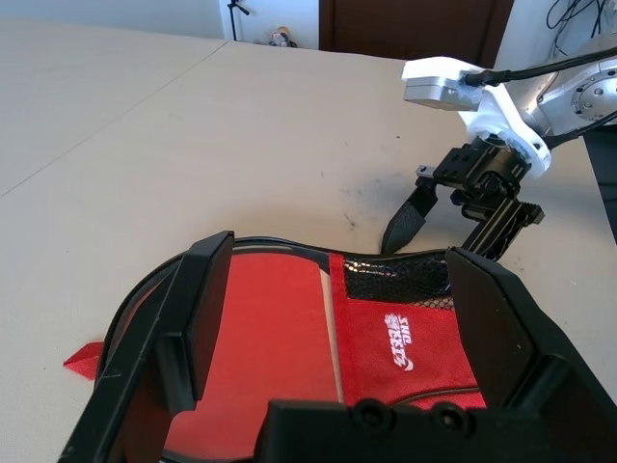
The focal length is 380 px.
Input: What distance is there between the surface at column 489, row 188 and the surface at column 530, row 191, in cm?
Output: 16.1
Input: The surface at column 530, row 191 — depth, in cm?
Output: 39.2
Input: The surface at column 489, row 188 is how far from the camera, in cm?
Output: 26.9
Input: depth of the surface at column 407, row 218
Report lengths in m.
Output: 0.327
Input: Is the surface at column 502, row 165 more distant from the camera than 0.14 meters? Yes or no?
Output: Yes
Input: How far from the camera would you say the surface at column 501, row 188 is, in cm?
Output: 27.0
